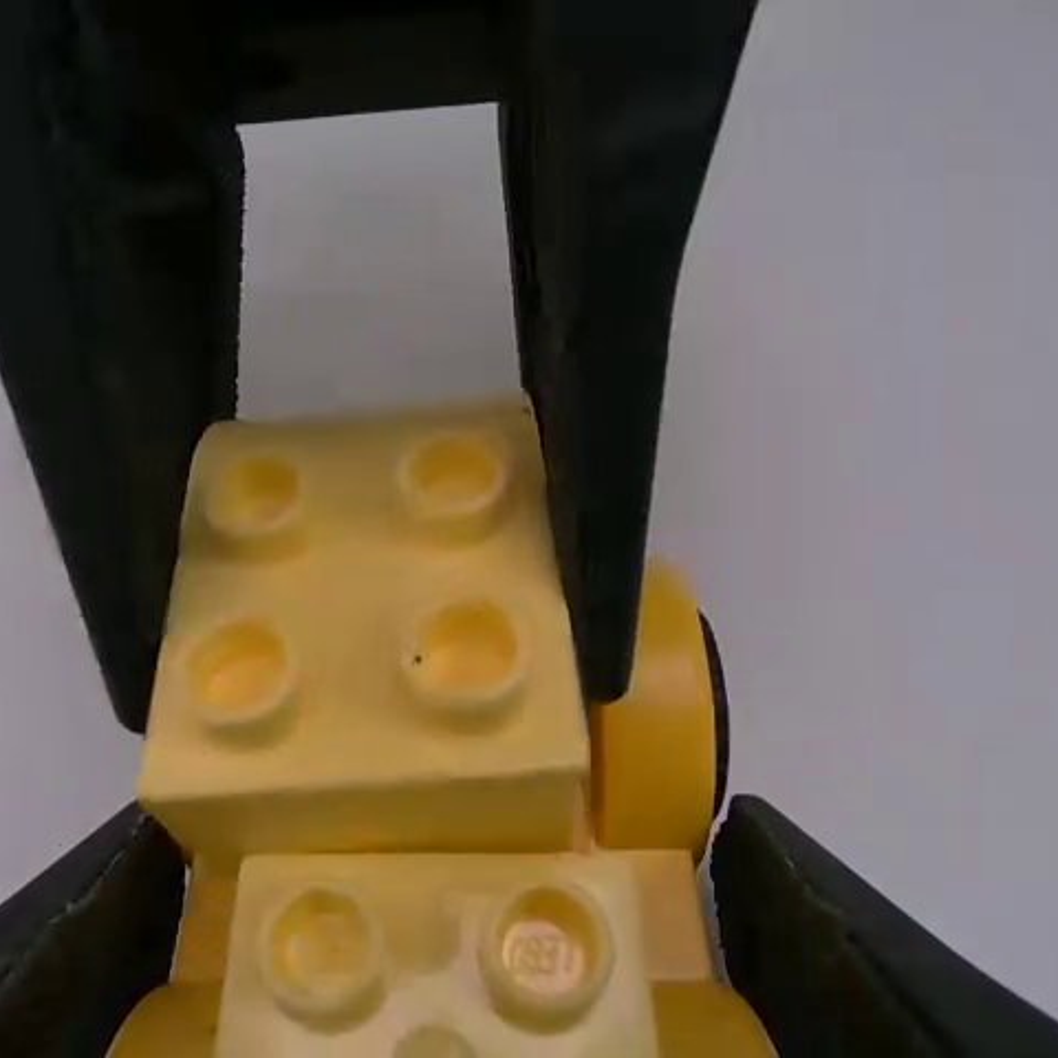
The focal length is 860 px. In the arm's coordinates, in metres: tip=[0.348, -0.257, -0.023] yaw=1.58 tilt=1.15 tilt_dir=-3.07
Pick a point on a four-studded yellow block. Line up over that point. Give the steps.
Four-studded yellow block: pixel (362, 598)
Going straight down, the gripper lands at: (437, 849)
Offset right in the image ≈ -0.001 m
Offset up in the image ≈ 0.010 m
Image right, in the arm's axes = (cos(yaw), sin(yaw)) = (cos(1.58), sin(1.58)) = (-0.009, 1.000)
Image up, in the arm's axes = (-sin(yaw), cos(yaw)) = (-1.000, -0.009)
Move = offset right × image right + offset up × image up = -0.001 × (-0.009, 1.000) + 0.010 × (-1.000, -0.009) = (-0.010, -0.001) m
New position = tip + move = (0.348, -0.257) + (-0.010, -0.001) = (0.338, -0.258) m
Length of the move = √((-0.010)² + (-0.001)²) = 0.010 m
Lined up before the move (within 0.02 m)? 0.010 < 0.02, so yes
